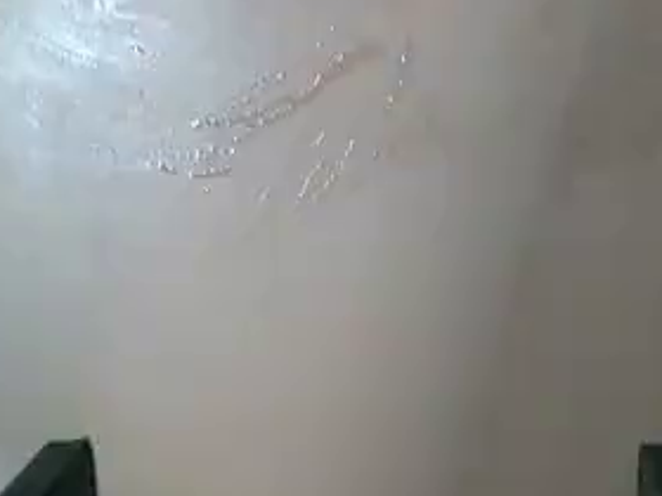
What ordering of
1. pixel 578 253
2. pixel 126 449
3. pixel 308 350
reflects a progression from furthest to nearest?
pixel 126 449, pixel 308 350, pixel 578 253

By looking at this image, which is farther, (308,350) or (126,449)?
(126,449)

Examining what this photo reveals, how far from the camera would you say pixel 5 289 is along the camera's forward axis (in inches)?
29.62

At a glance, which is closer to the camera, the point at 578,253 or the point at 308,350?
the point at 578,253

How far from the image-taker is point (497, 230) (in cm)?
63.0

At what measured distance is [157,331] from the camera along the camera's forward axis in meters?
0.726

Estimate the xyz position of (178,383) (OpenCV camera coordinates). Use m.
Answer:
(-0.114, 0.101, 0.733)

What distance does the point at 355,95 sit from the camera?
630 mm

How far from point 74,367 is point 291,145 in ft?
0.846

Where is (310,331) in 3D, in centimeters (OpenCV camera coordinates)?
(-1.3, 6.0, 69.1)

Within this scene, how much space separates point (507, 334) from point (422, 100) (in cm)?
17.6

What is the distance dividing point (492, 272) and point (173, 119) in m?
0.255

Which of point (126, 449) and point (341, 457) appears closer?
point (341, 457)

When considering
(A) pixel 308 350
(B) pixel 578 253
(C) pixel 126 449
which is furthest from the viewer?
(C) pixel 126 449

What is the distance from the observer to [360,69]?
24.59 inches

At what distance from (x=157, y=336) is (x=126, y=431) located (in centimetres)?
8.6

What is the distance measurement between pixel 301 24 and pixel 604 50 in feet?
0.680

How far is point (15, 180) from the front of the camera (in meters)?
0.724

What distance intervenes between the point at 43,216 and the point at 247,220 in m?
0.164

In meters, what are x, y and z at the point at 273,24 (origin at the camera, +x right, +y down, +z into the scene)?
(-0.040, -0.156, 0.633)

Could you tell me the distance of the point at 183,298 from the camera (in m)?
0.712

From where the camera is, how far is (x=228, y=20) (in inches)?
25.22

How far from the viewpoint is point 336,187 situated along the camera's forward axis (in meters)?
0.653
